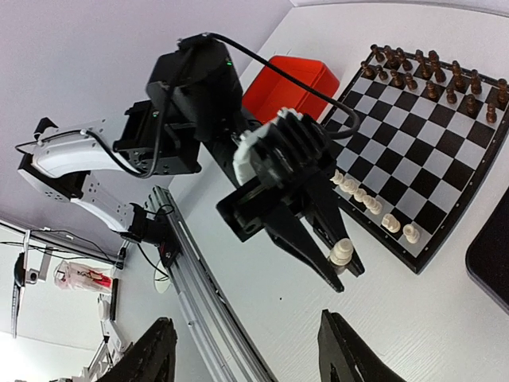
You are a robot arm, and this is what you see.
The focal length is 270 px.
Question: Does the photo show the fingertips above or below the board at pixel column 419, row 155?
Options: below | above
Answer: below

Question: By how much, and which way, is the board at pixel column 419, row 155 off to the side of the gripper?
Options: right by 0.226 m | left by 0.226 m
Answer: right by 0.226 m

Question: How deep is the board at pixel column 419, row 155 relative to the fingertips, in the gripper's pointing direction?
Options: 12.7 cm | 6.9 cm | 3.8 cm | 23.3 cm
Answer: 23.3 cm

